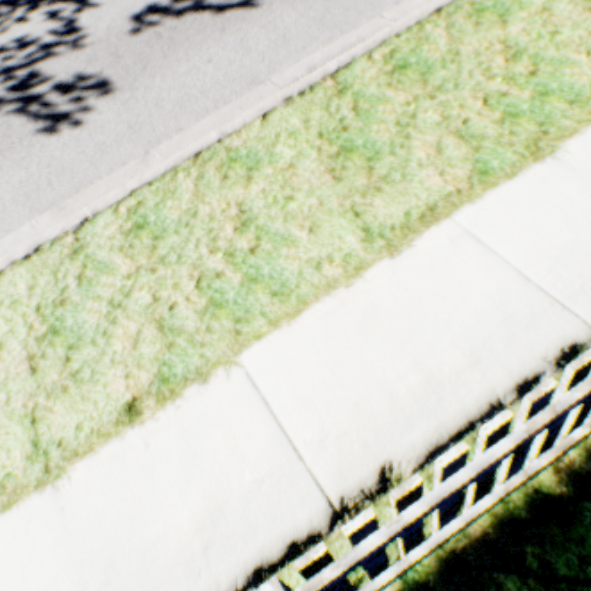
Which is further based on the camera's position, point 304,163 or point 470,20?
point 470,20

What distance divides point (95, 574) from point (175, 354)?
1350 millimetres

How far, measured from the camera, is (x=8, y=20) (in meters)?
7.24

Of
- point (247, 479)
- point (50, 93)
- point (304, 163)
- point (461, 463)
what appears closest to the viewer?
point (461, 463)

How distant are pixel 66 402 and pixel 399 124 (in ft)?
10.8

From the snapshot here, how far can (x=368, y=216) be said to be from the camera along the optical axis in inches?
165

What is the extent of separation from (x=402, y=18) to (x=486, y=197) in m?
2.35

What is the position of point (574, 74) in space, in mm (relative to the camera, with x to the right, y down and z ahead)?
(2144, -1742, 4589)

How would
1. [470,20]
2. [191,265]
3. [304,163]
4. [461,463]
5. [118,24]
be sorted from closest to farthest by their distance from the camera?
1. [461,463]
2. [191,265]
3. [304,163]
4. [470,20]
5. [118,24]

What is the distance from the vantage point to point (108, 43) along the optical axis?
21.0 ft

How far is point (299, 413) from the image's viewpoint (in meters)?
3.50

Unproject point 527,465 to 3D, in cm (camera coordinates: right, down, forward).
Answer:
(110, 80, 297)

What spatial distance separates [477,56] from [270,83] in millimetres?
1860

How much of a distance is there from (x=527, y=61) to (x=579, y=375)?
346cm

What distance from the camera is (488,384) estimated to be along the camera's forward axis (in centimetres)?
342

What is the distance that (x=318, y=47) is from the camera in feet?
18.3

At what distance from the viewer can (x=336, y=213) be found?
4260 mm

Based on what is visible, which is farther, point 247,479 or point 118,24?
point 118,24

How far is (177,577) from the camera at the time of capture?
3.13 metres

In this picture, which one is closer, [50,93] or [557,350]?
[557,350]

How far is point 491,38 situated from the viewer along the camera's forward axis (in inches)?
197

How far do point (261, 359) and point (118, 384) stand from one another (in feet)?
3.24

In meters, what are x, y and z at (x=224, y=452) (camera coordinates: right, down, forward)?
(-0.44, 0.92, 3.45)
